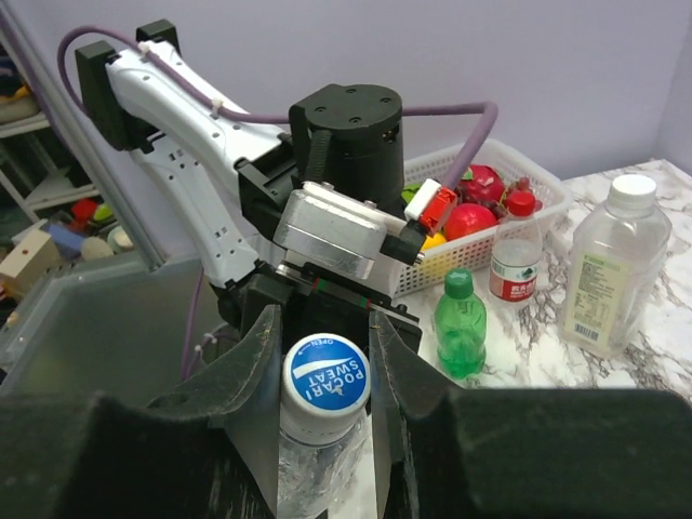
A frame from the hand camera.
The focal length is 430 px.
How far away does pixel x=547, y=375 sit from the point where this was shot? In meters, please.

0.526 m.

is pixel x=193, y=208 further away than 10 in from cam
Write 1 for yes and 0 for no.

1

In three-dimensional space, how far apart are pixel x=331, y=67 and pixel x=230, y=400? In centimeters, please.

Just about 71.4 cm.

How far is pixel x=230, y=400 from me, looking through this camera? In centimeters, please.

Estimated at 7.2 cm.

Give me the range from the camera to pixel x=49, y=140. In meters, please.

I'd say 2.285 m.

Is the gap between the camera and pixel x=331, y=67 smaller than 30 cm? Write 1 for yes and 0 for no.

0

